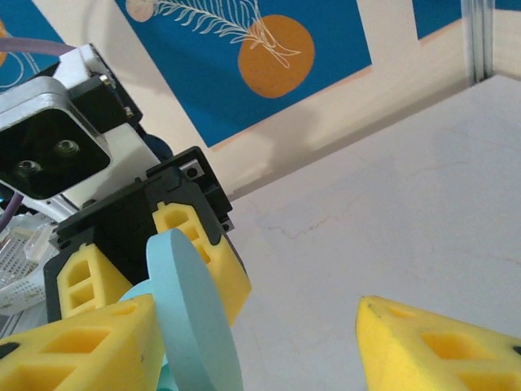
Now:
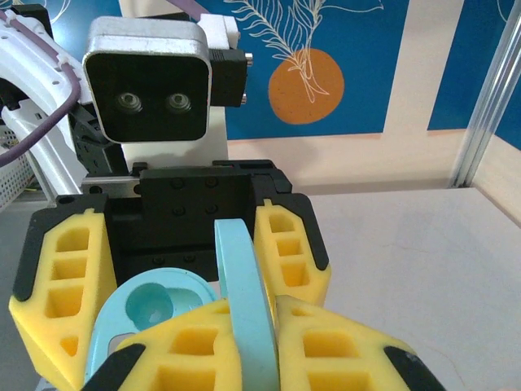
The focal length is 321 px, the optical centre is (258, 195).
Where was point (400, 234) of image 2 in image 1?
[428, 155]
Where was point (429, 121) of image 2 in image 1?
[416, 30]
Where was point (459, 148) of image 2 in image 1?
[463, 42]
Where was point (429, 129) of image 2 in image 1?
[420, 37]
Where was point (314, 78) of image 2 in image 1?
[279, 44]
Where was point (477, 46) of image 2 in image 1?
out of view
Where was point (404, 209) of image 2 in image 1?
[424, 130]
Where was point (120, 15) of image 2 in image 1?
hidden
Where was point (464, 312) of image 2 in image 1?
[519, 207]
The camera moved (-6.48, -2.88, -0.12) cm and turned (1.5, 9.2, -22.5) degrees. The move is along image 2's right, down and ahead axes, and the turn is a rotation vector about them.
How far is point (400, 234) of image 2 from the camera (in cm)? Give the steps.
In image 1: (428, 155)
Lens distortion: small
With the camera's turn undone = (428, 155) rotated by (-1.5, -9.2, 22.5) degrees = (368, 220)
Shift in x = 368 - 400 = -32 px
Pixels from centre = 368 - 258 = 110 px
Depth = (focal length * move right - pixels from centre * move ahead) / shift = (321 * (-6.48) - 110 * (-0.12)) / (-32) = (-2080.08 - (-13.2)) / (-32) = -2066.88 / (-32) = 64.6 cm
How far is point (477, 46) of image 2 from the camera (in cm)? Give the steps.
In image 1: out of view, so can't triangulate
Depth by eye ≈ 64.7 cm
